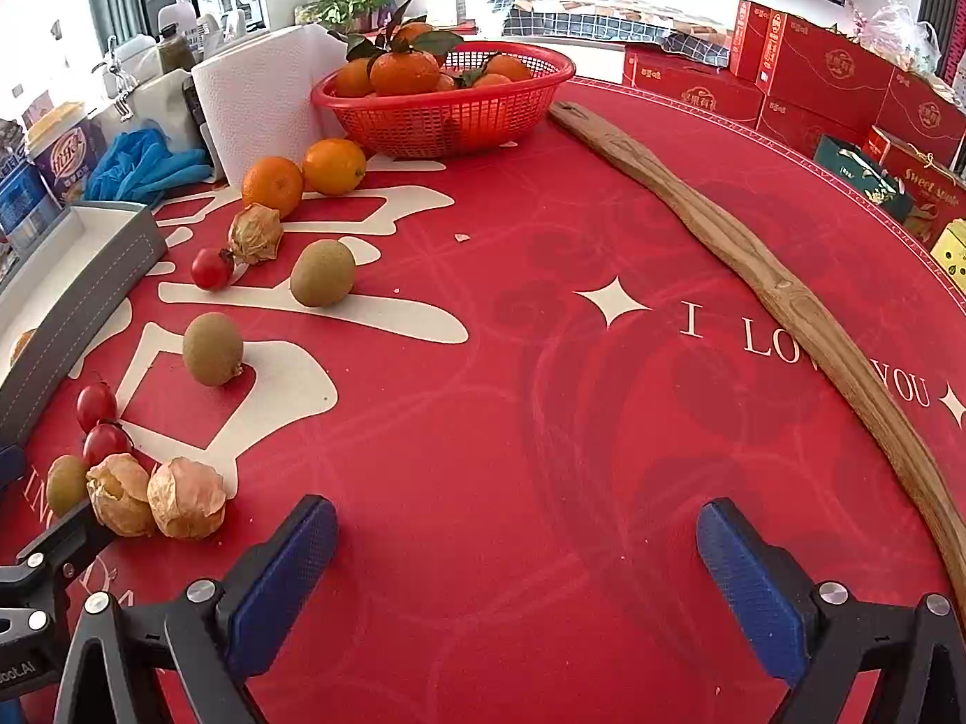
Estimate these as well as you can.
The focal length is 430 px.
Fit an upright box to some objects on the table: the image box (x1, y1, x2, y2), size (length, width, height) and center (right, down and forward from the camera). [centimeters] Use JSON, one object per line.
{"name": "dried physalis fruit", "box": [148, 457, 226, 539], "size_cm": [2.4, 2.1, 2.4], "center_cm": [-8.7, 4.1, 10.4]}

